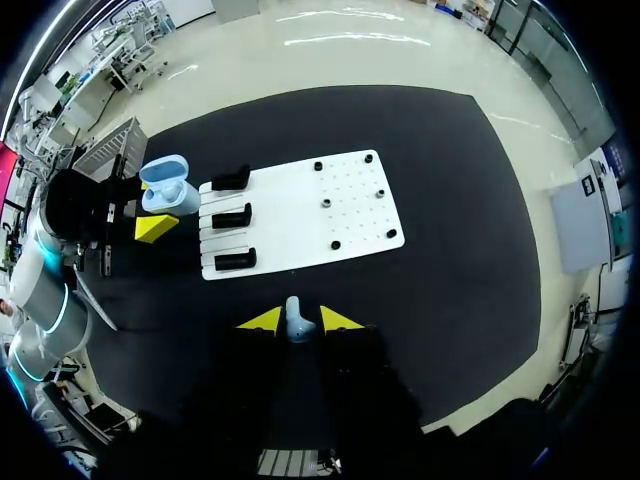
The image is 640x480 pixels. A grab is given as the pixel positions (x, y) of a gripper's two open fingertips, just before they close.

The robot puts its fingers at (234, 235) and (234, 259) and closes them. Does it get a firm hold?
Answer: No

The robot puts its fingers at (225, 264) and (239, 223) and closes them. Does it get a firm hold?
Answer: No

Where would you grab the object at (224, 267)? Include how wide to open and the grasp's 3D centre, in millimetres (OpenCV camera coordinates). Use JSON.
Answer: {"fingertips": [[237, 247], [242, 277]], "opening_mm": 42, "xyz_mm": [-93, 40, 279]}

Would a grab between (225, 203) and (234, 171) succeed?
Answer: Yes

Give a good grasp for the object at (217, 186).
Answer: [[213, 196], [257, 171]]

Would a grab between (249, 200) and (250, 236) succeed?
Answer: Yes

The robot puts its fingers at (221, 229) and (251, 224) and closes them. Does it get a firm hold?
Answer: No

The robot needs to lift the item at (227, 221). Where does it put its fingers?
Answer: [[235, 209], [237, 236]]

